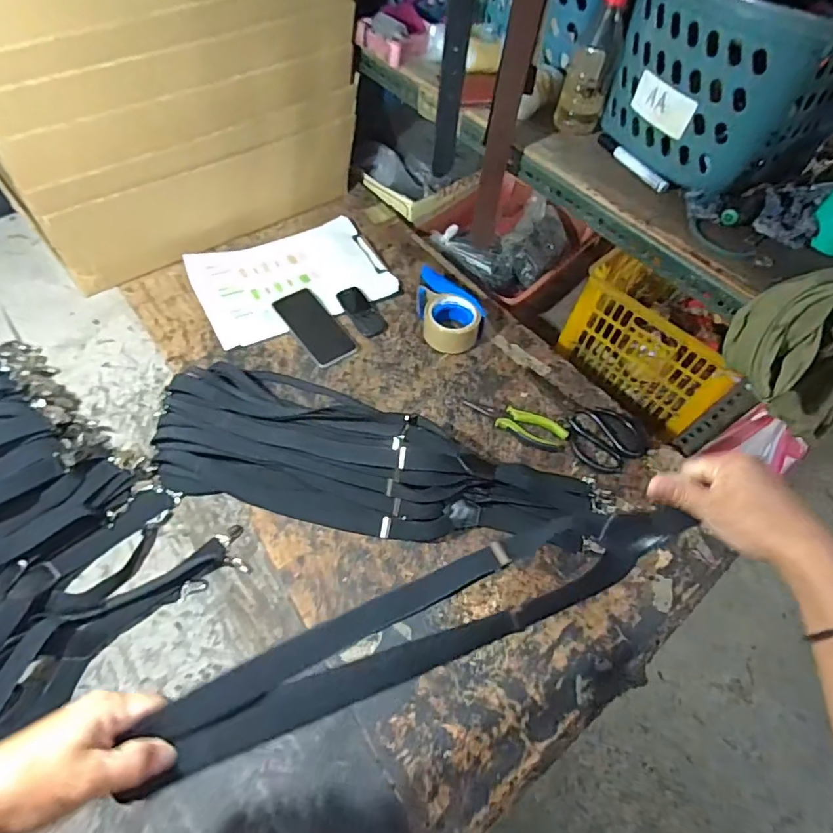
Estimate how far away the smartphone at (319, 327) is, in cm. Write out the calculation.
Edge pixels: (290, 295), (342, 359)
Real size across the view ≈ 14.5 cm
Apparent size = sqrt((342 - 290)^2 + (359 - 295)^2) = 82 px
Focal length ≈ 510 px
Depth = focal length * real size / apparent size = 510 * 14.5 / 82 = 90.2 cm
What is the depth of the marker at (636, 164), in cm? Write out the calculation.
Edge pixels: (598, 137), (667, 191)
Real size across the view ≈ 12.4 cm
Apparent size = sqrt((667 - 598)^2 + (191 - 137)^2) = 88 px
Depth = focal length * real size / apparent size = 510 * 12.4 / 88 = 71.9 cm
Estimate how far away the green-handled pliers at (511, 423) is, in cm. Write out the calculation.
Edge pixels: (463, 401), (565, 446)
Real size across the view ≈ 17.5 cm
Apparent size = sqrt((565 - 463)^2 + (446 - 401)^2) = 111 px
Depth = focal length * real size / apparent size = 510 * 17.5 / 111 = 80.4 cm
